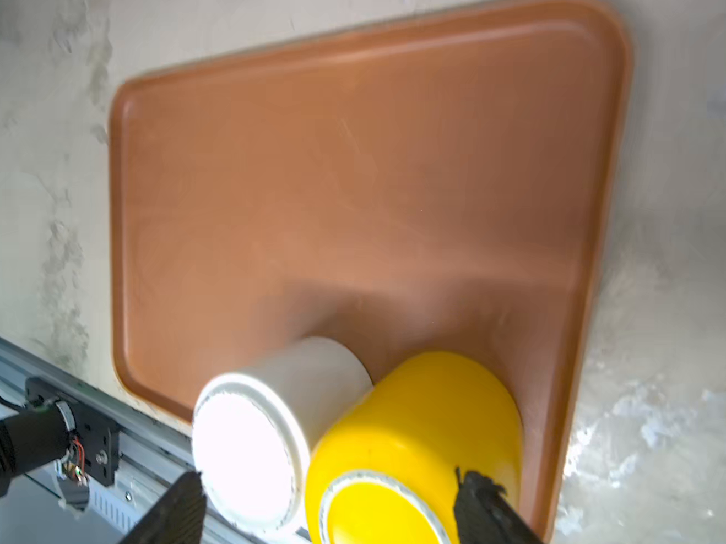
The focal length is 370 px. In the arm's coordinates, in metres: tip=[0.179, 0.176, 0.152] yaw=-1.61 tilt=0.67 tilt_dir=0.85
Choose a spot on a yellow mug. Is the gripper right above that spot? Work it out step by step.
Yellow mug: at (437, 420)
Spot straight below the gripper: (395, 426)
Gap right in the picture ≈ 0.011 m
Gap up in the picture ≈ -0.001 m
Picture right, in the arm's axes = (cos(yaw), sin(yaw)) = (cos(-1.61), sin(-1.61)) = (-0.039, -0.999)
Picture up, in the arm's axes = (-sin(yaw), cos(yaw)) = (0.999, -0.039)
Move = gap right × picture right + gap up × picture up = 0.011 × (-0.039, -0.999) + (-0.001) × (0.999, -0.039) = (-0.001, -0.011) m
Target = tip + move = (0.179, 0.176) + (-0.001, -0.011) = (0.178, 0.165) m
Length of the move = √((-0.001)² + (-0.011)²) = 0.011 m
Lined up (within 0.02 m)? 0.011 < 0.02, so yes
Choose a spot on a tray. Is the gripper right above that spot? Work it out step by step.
Tray: at (360, 186)
Spot straight below the gripper: (395, 426)
Gap right in the picture ≈ -0.056 m
Gap up in the picture ≈ 0.099 m
Picture right, in the arm's axes = (cos(yaw), sin(yaw)) = (cos(-1.61), sin(-1.61)) = (-0.039, -0.999)
Picture up, in the arm's axes = (-sin(yaw), cos(yaw)) = (0.999, -0.039)
Move = gap right × picture right + gap up × picture up = -0.056 × (-0.039, -0.999) + 0.099 × (0.999, -0.039) = (0.101, 0.052) m
Target = tip + move = (0.179, 0.176) + (0.101, 0.052) = (0.280, 0.228) m
Length of the move = √(0.101² + 0.052²) = 0.114 m
Lined up (within 0.02 m)? 0.114 ≥ 0.02, so no
